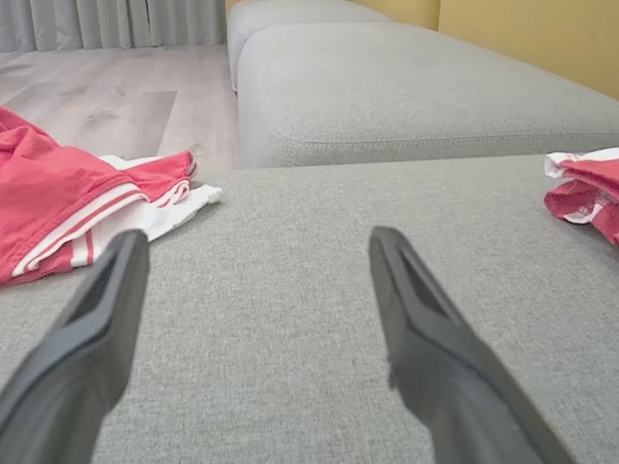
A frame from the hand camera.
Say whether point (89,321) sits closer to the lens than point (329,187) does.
Yes
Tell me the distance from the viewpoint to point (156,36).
3.506 m
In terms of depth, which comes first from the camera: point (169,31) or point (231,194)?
Point (231,194)
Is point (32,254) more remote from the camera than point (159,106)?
No
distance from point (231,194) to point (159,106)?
1.844 m
